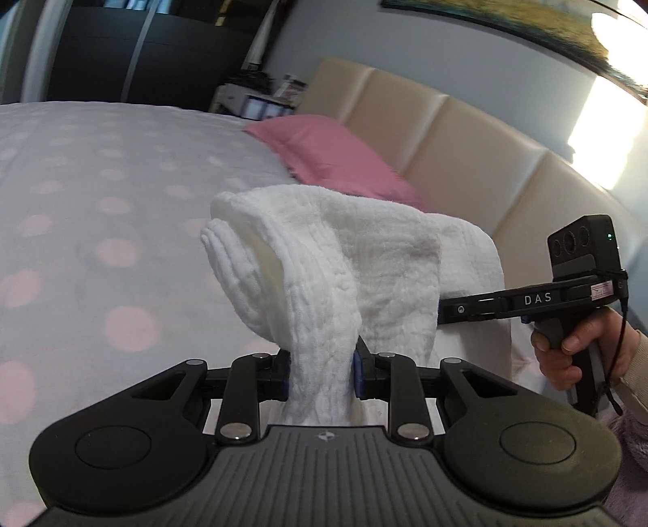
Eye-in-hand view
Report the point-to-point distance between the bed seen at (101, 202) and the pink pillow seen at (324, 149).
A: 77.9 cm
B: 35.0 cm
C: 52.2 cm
A
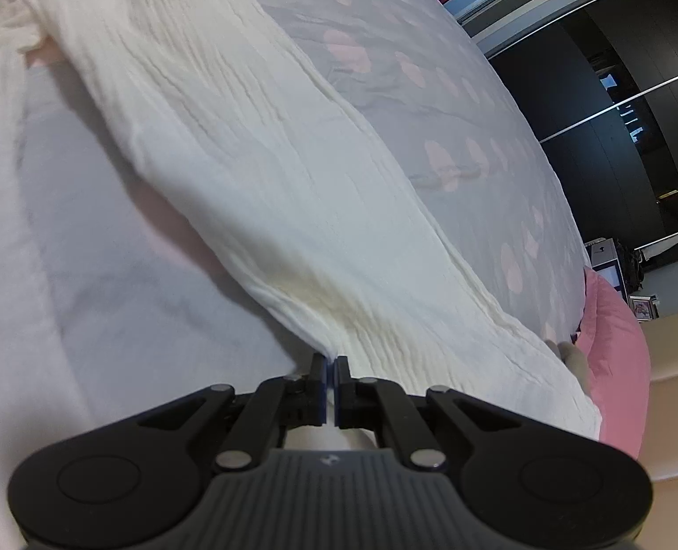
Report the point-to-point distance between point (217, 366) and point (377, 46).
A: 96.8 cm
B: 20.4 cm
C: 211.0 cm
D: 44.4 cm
D
